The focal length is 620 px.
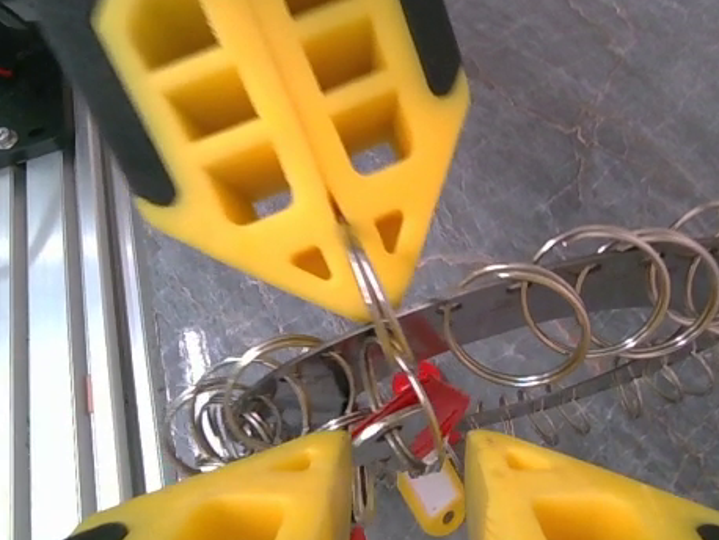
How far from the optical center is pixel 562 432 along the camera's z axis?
25.9 centimetres

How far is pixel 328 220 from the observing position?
9.1 cm

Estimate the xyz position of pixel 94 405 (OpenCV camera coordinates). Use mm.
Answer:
(-124, 63, 303)

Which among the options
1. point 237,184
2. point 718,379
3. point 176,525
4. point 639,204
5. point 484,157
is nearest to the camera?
point 176,525

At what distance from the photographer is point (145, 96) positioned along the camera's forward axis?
3.31 inches

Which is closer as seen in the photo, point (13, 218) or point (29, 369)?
point (29, 369)

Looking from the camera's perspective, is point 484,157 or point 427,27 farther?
point 484,157

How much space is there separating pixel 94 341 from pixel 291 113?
0.268 m

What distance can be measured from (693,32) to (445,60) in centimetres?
33.3

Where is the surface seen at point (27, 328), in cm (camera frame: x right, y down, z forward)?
(-16.8, 2.9, 32.7)

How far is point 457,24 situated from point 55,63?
0.837 feet

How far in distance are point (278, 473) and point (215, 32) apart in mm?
58

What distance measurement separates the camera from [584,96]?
33.3 centimetres

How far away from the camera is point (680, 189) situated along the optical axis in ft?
0.978

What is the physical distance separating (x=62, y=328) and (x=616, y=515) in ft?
1.019

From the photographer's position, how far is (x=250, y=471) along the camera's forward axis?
3.10 inches

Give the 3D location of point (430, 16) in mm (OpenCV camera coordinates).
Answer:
(10, -37, 86)

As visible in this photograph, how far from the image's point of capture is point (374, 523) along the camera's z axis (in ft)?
0.844

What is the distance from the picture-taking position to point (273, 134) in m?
0.087

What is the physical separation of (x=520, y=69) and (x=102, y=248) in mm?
256

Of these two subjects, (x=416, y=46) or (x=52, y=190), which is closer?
(x=416, y=46)

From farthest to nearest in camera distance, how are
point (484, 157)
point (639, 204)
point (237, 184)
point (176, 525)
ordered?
point (484, 157) > point (639, 204) > point (237, 184) > point (176, 525)

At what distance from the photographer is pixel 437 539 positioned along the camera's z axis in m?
0.250
